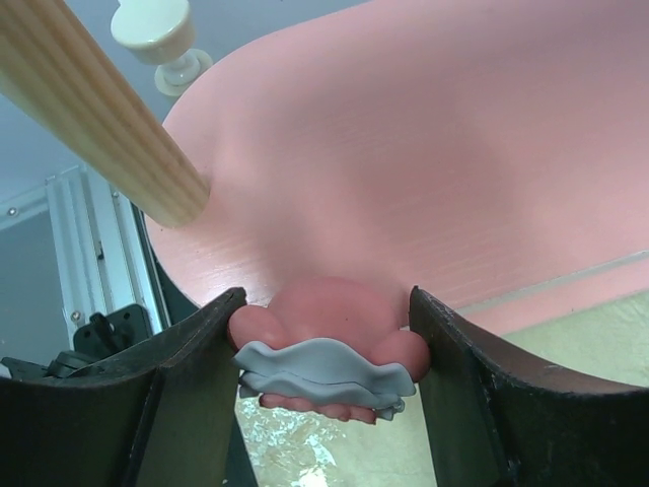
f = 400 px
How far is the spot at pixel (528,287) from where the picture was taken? Looks like 15.3cm.
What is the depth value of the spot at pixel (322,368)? 10.2cm, roughly.
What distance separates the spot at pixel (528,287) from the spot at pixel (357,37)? ~15.5cm
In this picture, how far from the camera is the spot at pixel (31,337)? The spot at pixel (31,337) sits about 39.0cm away.
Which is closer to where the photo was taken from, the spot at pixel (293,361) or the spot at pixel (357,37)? That would be the spot at pixel (293,361).
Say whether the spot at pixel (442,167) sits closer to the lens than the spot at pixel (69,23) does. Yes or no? No
